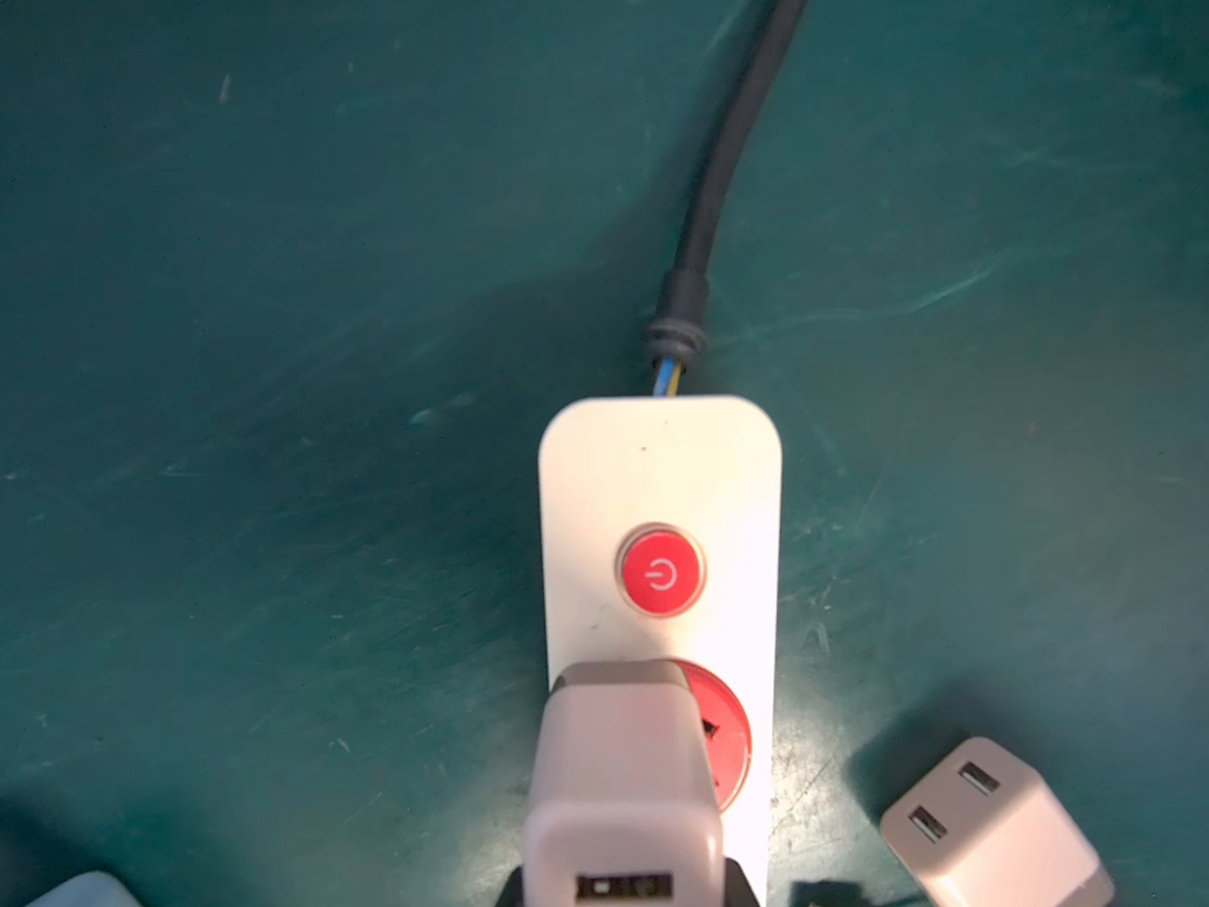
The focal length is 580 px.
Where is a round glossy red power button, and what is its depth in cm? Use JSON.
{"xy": [662, 568], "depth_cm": 10.6}
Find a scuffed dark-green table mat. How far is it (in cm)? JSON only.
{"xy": [159, 336], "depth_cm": 12.0}
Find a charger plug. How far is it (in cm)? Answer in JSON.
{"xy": [624, 788], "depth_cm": 7.4}
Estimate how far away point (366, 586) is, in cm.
13.5
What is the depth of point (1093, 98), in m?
0.14
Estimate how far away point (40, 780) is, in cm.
13.4
